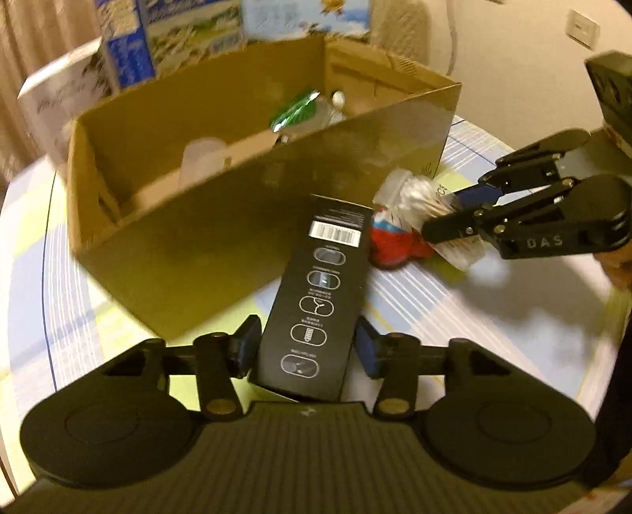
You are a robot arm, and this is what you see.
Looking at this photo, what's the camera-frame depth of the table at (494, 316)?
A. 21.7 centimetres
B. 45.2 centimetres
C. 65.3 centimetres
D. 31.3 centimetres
A. 21.7 centimetres
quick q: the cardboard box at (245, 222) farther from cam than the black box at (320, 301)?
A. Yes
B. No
A. Yes
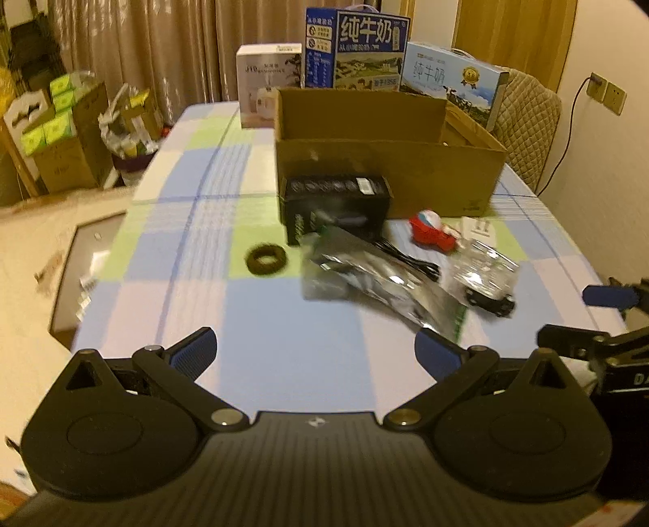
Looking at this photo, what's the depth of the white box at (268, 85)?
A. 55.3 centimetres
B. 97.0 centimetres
A. 55.3 centimetres
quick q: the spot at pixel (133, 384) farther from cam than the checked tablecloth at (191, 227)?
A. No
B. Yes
A. No
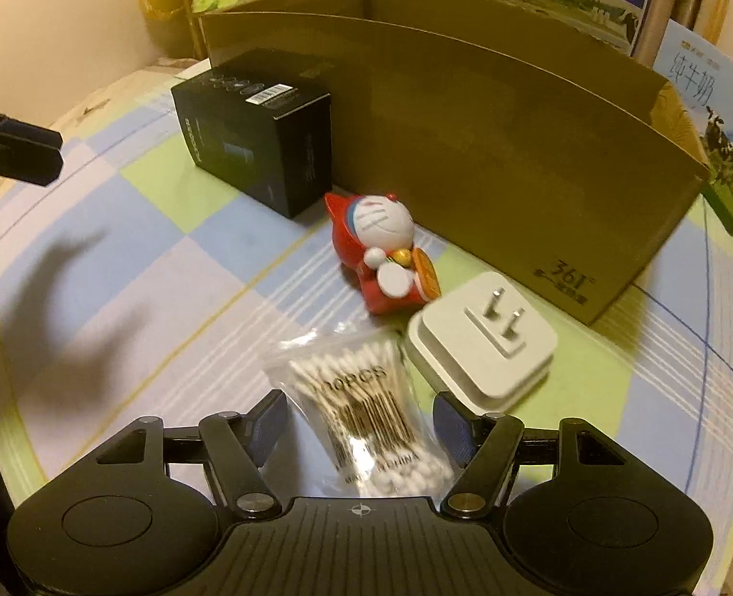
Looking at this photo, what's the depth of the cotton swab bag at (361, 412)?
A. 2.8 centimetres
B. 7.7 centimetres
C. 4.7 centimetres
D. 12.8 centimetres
D. 12.8 centimetres
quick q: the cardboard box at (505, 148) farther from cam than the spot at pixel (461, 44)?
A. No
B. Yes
B. Yes
